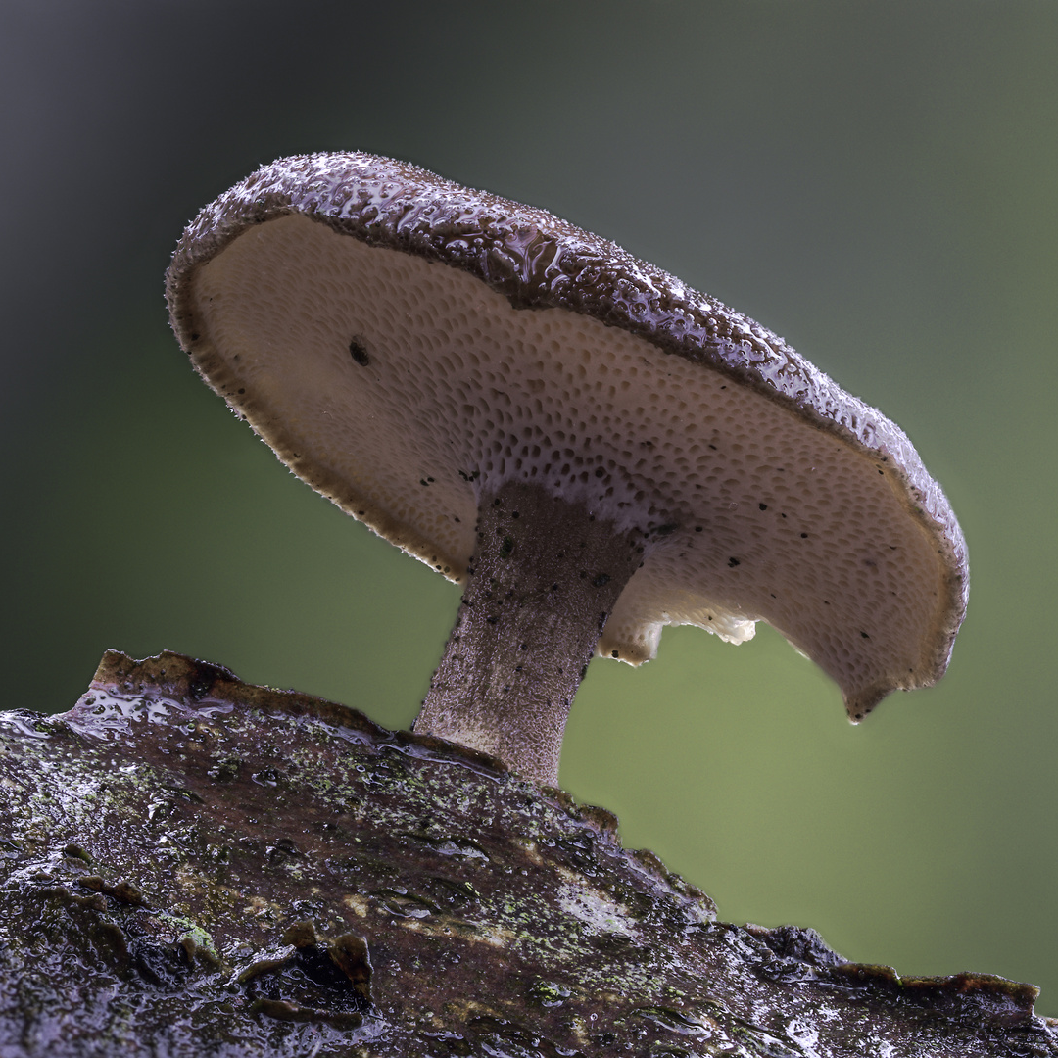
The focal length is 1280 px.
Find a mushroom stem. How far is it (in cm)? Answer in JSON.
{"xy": [526, 627], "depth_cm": 5.6}
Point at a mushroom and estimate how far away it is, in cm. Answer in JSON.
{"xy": [561, 441], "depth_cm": 5.5}
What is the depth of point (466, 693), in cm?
5.6
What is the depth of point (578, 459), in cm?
5.5
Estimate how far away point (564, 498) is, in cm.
5.6
